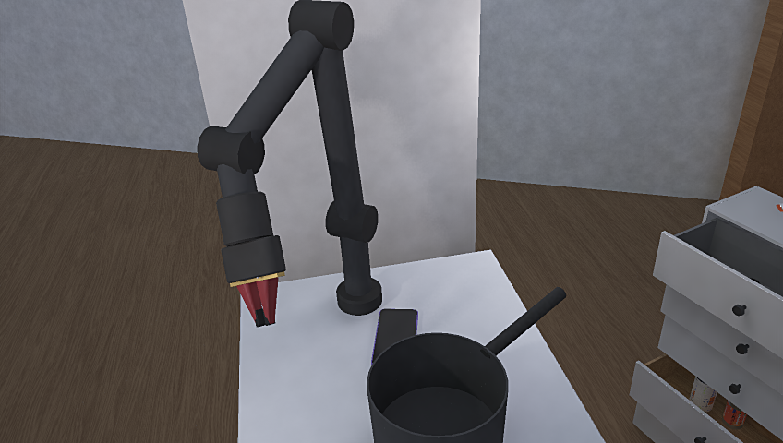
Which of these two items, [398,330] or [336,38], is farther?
[398,330]

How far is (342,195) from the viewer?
1.074m

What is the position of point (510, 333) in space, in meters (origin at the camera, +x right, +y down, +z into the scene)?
(0.180, 0.171, 0.958)

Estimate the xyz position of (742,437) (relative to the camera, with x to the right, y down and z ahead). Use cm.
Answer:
(101.3, 62.5, 181.8)

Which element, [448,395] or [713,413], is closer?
[448,395]

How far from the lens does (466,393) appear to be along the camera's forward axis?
39.97 inches

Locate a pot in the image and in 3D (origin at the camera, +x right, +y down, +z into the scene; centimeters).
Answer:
(445,385), at (8.8, 26.7, 102.8)

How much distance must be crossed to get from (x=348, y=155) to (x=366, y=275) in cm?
25.7

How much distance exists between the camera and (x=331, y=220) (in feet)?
3.659

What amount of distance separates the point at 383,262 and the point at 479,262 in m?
0.271

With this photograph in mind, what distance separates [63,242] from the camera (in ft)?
10.651

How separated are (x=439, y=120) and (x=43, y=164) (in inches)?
141.90

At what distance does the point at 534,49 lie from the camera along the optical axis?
10.306ft

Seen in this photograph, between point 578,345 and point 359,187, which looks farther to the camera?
point 578,345

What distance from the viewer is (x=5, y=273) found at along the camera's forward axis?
3.029 meters

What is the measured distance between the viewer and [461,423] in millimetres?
965

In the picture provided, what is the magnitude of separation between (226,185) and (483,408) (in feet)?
1.711

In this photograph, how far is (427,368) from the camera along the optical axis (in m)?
1.011
